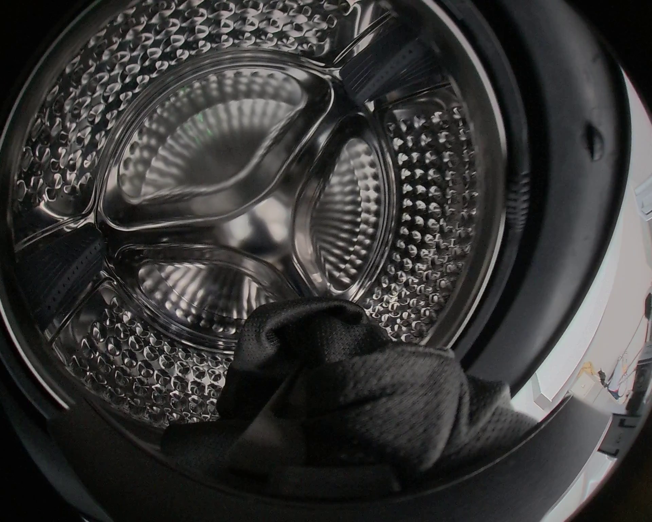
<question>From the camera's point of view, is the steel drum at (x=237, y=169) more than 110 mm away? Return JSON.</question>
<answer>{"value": true}</answer>
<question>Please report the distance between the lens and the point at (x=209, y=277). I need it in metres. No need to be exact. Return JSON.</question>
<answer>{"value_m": 0.24}</answer>
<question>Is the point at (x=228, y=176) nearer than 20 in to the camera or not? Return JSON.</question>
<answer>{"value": true}</answer>
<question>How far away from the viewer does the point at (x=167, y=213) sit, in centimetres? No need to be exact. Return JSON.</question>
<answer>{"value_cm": 18}</answer>
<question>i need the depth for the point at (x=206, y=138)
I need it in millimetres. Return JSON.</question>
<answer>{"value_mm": 173}</answer>
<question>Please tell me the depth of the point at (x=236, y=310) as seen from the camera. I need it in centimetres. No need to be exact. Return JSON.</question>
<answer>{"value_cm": 27}</answer>
